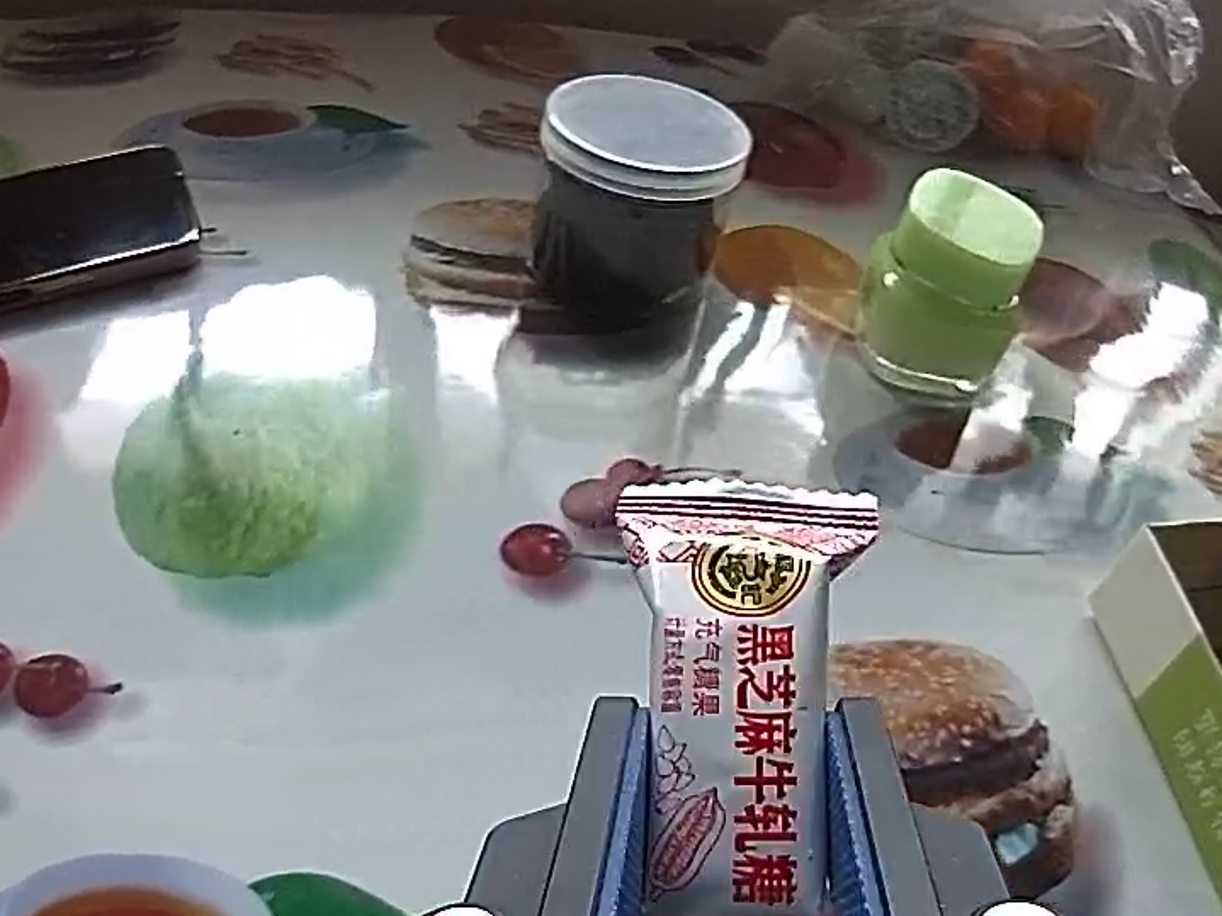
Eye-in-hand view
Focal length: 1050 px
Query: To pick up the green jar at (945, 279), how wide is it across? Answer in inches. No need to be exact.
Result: 2 inches
